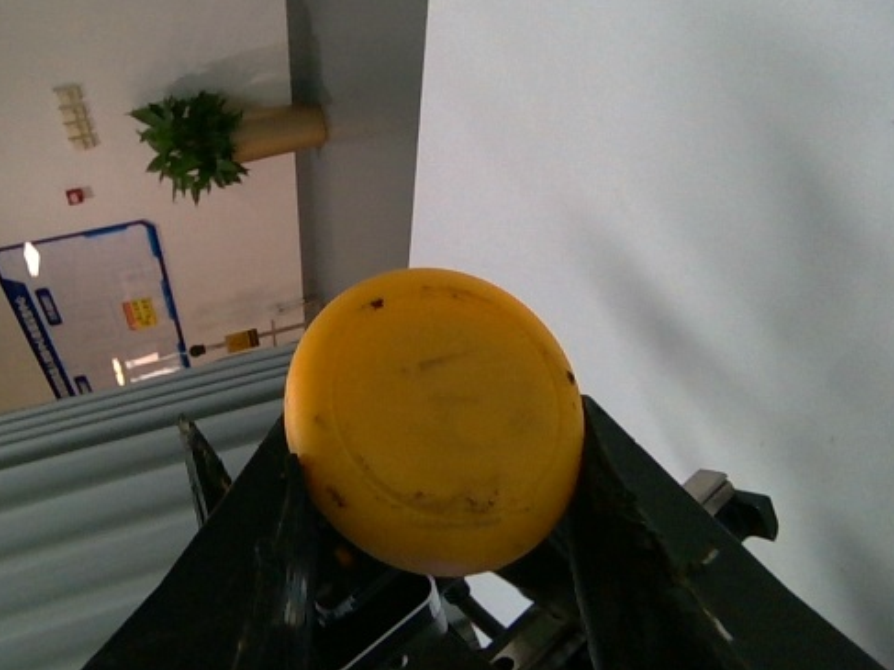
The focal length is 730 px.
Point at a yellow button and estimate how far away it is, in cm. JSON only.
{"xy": [432, 404], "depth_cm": 8.1}
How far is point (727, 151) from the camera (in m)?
0.234
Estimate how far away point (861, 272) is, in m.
0.197
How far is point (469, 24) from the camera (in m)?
0.392
